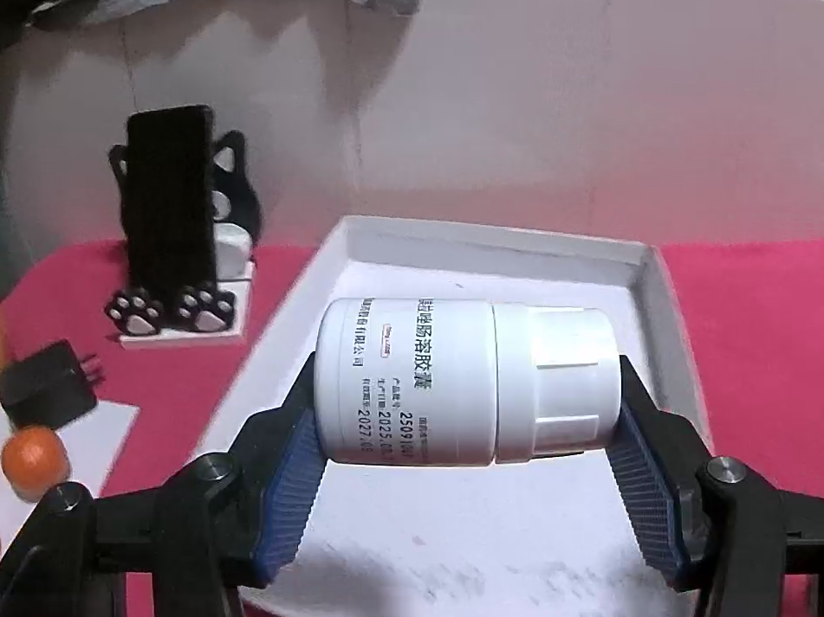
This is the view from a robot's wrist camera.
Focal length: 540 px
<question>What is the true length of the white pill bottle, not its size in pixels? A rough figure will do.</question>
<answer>Looks like 6 cm.</answer>
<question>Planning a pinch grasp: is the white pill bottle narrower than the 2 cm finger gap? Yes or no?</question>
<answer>no</answer>
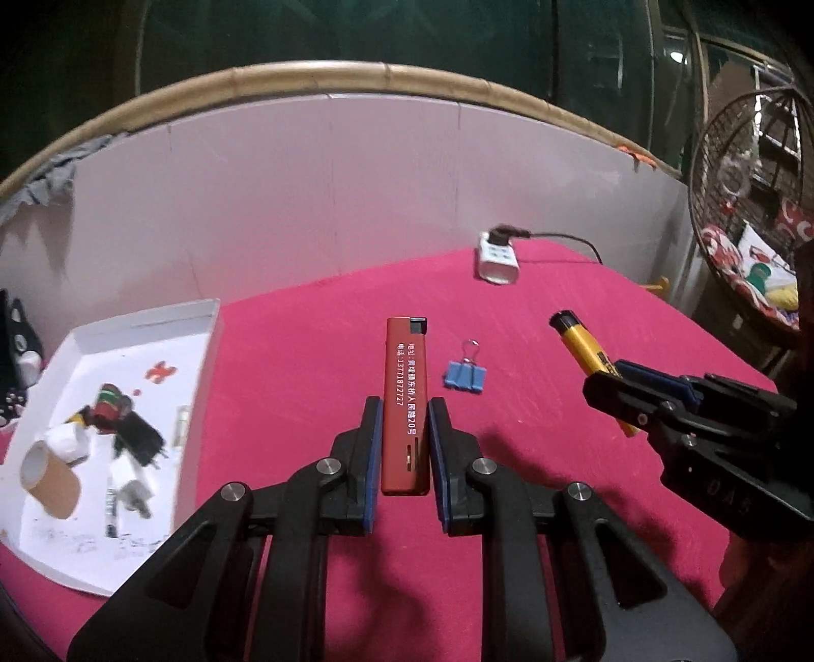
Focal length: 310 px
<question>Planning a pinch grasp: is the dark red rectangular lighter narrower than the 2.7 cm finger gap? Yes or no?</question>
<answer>yes</answer>
